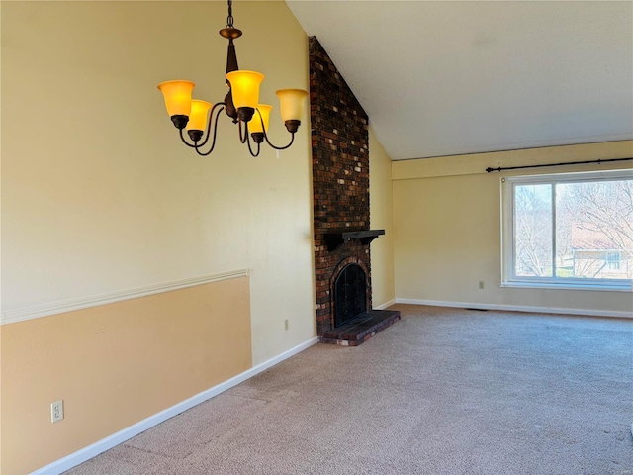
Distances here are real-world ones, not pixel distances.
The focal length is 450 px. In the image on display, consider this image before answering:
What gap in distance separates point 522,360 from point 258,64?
3.55 meters

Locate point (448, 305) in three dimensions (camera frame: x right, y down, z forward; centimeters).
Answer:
(192, 99, 652)

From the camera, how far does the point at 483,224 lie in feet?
20.4

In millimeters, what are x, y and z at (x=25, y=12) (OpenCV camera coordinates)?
(-1466, -1132, 2252)

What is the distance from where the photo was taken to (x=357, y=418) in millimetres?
2963

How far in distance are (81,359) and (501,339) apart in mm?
3937

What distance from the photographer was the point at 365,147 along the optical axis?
227 inches

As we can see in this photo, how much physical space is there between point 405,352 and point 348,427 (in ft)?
5.34

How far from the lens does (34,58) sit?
2.30 meters

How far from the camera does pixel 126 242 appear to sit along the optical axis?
2754 millimetres

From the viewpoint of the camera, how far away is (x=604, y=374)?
3.63 m

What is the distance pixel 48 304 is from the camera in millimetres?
2357

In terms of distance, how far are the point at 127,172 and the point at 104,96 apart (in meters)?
0.46

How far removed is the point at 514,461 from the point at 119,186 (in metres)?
2.73

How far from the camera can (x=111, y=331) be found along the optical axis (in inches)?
106

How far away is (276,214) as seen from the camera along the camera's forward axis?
4188 mm

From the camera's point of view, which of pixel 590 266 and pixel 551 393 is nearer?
pixel 551 393

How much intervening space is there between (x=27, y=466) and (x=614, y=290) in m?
6.08

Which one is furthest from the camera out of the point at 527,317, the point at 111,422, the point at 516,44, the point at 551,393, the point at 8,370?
the point at 527,317

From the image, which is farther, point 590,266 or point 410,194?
point 410,194

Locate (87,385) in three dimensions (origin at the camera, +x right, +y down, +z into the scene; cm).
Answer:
(-131, 84, 255)

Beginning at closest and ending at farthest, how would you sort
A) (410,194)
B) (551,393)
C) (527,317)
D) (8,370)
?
(8,370) → (551,393) → (527,317) → (410,194)

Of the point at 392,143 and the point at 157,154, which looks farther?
the point at 392,143
